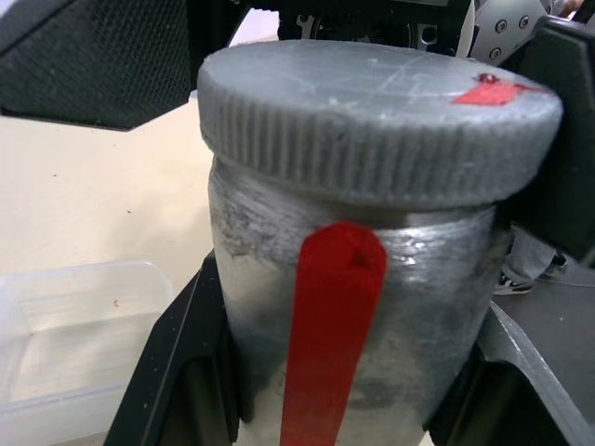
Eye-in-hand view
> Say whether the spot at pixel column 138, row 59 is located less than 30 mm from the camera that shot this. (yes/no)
No
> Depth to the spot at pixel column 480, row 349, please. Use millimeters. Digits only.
61
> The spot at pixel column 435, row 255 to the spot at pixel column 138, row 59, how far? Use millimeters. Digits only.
63
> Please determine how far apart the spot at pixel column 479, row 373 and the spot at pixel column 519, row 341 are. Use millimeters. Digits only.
10
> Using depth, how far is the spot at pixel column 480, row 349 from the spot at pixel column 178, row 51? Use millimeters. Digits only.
81
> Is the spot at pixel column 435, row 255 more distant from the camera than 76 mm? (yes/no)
No
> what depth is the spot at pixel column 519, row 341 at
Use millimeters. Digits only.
63
